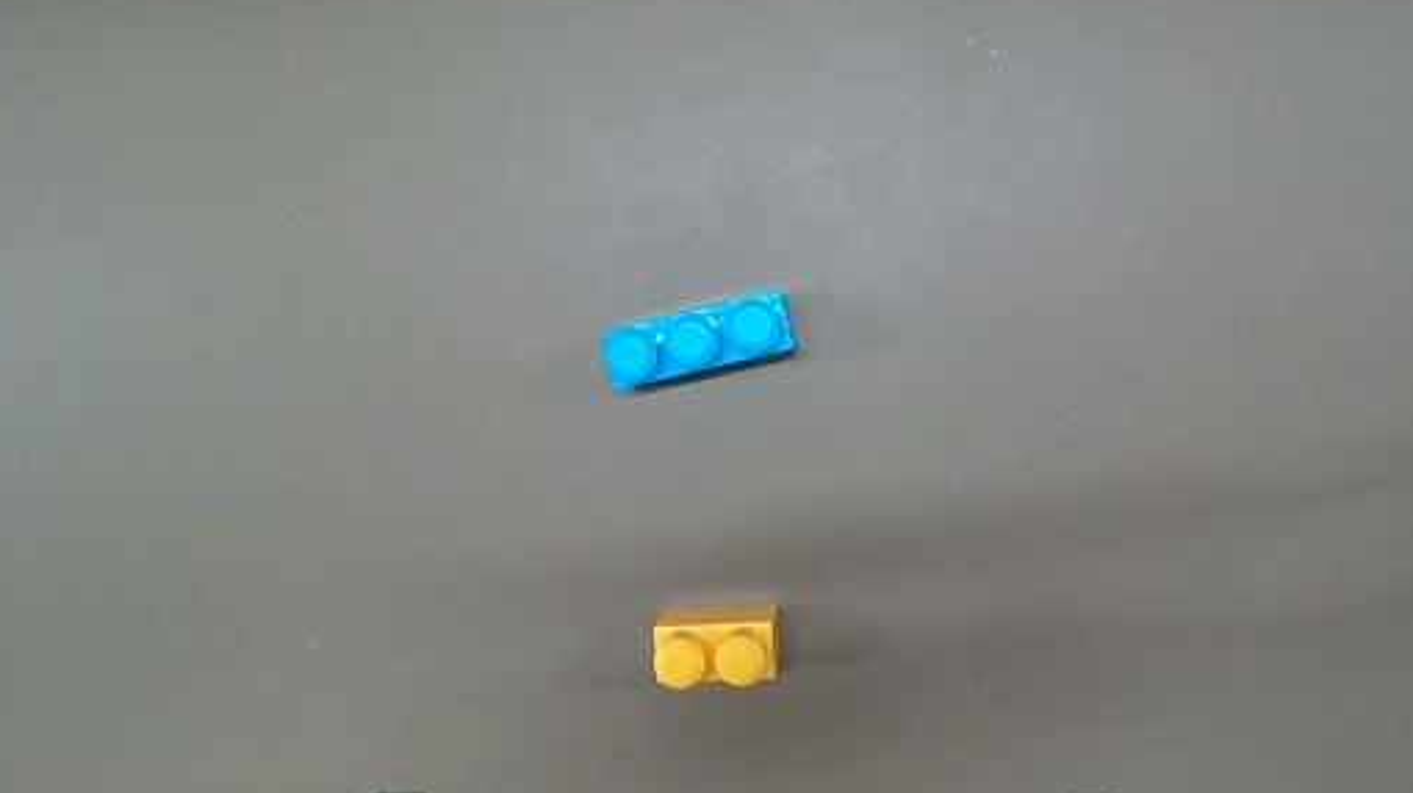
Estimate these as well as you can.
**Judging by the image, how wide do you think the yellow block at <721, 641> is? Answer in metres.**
0.040 m.

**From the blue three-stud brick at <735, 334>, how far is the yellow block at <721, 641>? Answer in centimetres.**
16.1 cm.

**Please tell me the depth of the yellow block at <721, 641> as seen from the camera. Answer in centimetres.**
56.3 cm.

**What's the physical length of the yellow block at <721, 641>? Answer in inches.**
2.5 in.

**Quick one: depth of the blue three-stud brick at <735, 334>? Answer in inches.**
21.3 in.

